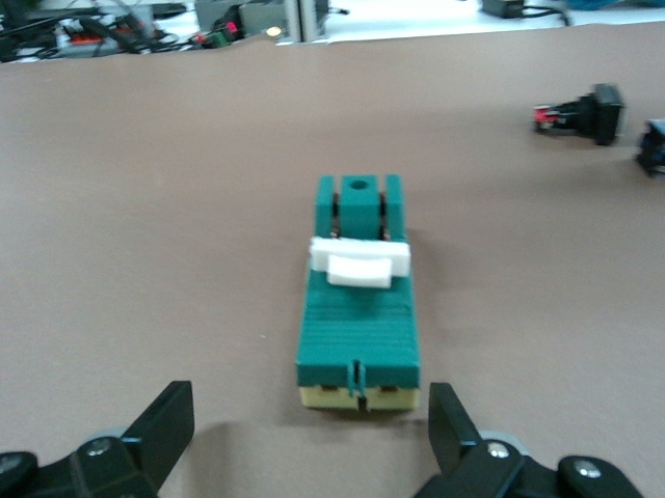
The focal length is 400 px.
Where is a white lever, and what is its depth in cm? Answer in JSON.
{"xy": [361, 265], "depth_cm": 16.5}
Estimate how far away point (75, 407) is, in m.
0.164
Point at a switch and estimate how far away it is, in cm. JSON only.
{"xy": [361, 300], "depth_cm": 16.0}
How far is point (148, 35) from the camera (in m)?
0.721
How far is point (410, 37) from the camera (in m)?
0.638
